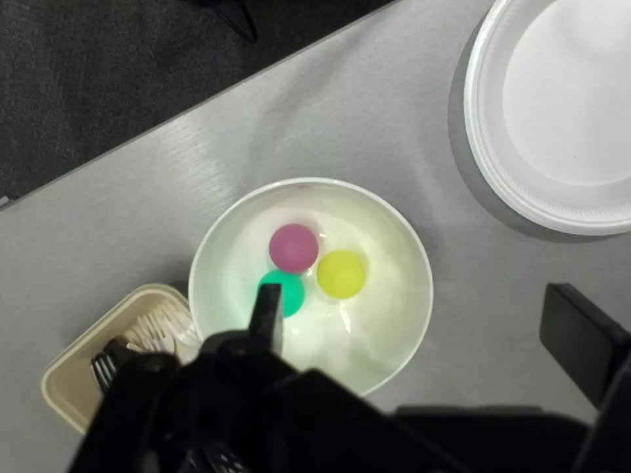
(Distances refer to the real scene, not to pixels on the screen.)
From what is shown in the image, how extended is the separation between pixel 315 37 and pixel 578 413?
3.038 ft

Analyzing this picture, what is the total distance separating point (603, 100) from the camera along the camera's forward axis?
1.246 feet

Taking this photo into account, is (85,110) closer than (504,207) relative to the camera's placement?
No

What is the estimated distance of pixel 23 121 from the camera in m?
1.17

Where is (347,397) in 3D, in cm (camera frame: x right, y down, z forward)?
(0.6, 3.1, 9.1)

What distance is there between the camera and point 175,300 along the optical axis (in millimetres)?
380

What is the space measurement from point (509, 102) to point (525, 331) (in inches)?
7.98

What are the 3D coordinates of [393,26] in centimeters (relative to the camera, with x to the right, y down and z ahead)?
(6.0, -16.2, 37.3)

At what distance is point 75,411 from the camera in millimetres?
420

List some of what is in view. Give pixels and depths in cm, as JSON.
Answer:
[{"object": "white bowl", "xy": [380, 315], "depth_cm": 40.5}]

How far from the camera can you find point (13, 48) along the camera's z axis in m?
1.12

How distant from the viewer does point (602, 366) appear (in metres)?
0.13

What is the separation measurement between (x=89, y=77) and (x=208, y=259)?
983 millimetres

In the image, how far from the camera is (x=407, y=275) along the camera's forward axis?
1.242 feet

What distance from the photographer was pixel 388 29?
1.226 feet

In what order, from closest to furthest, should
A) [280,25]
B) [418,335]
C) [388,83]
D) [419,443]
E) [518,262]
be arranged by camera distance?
[419,443]
[418,335]
[388,83]
[518,262]
[280,25]

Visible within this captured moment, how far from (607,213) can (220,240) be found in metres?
0.30

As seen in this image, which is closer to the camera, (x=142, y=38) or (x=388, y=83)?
(x=388, y=83)
